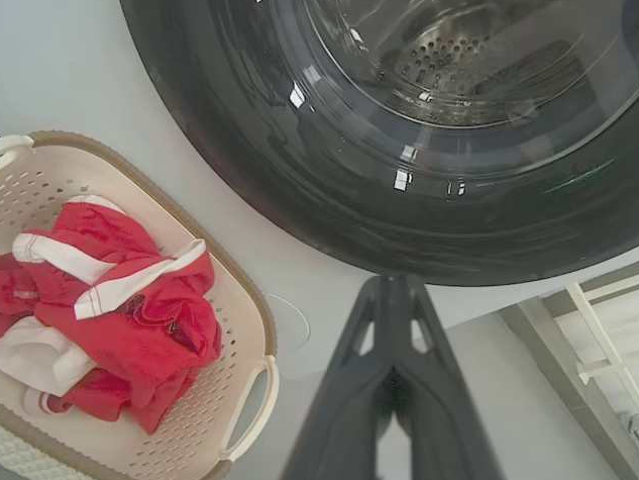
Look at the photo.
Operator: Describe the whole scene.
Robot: A pale machine with a round, dark-rimmed glass door fills the upper part of the view, and perforated metal can be seen through the glass. At the left is a cream basket with small holes and a tan rim, holding red and white fabric. A dark gripper reaches up from the bottom, and there is a pale rack-like object at the right edge.
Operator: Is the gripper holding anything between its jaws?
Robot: No, it's empty.
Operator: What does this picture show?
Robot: A dark gripper is in front of a front-loading laundry machine, with a basket of red and white clothing to the left.
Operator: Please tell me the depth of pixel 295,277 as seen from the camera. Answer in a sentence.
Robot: Seen from the camera, pixel 295,277 lies at a depth of 50.4 cm.
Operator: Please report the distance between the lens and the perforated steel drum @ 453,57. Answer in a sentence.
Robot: Measured from the camera, the perforated steel drum @ 453,57 is 38.5 cm away.
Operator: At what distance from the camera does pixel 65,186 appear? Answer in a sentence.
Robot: Looking through the camera, pixel 65,186 is about 44.5 cm away.
